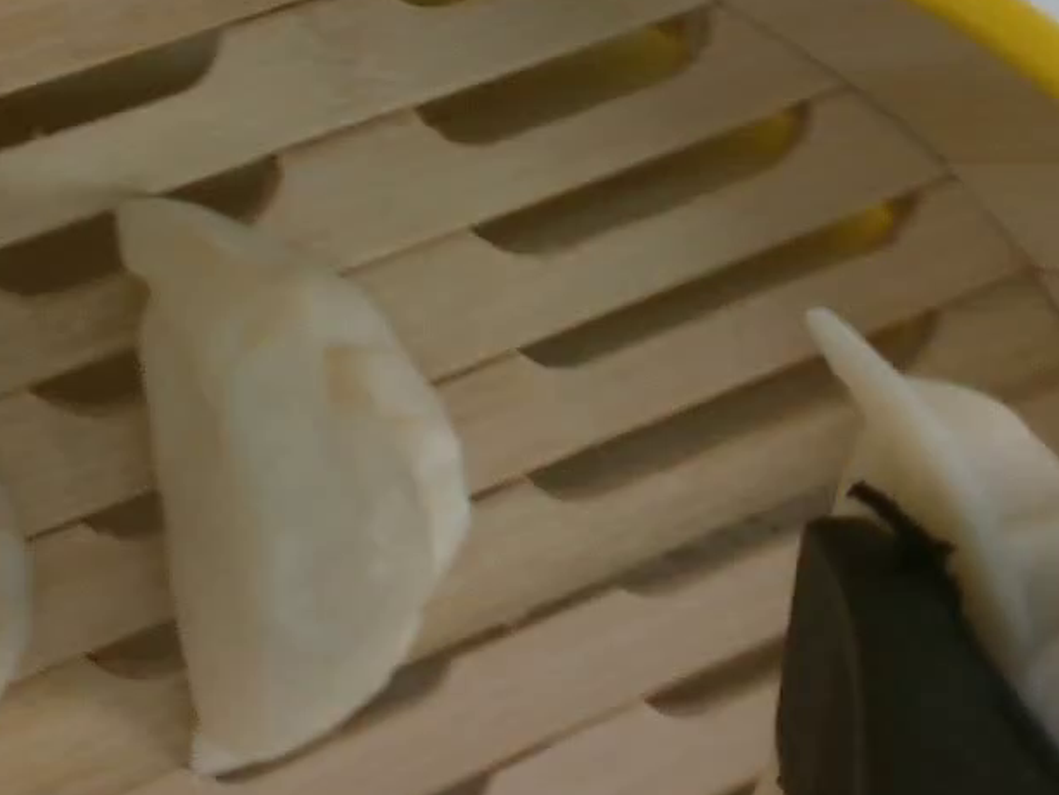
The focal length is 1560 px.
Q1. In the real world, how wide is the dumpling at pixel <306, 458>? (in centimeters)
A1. That'd be about 3.0 centimeters.

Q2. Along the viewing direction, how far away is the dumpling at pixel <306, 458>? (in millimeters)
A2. Roughly 141 millimeters from the viewpoint.

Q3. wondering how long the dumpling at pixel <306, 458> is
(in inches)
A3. 1.8 inches, roughly.

